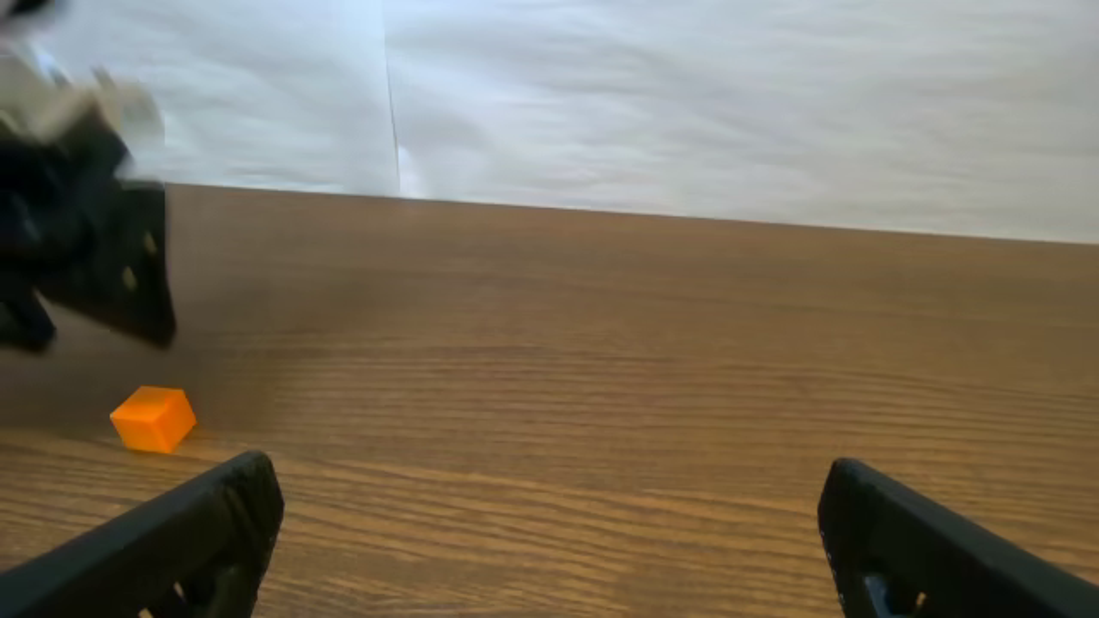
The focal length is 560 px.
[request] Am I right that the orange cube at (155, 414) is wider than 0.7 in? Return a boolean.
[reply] True
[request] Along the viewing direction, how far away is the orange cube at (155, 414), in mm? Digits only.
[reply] 311
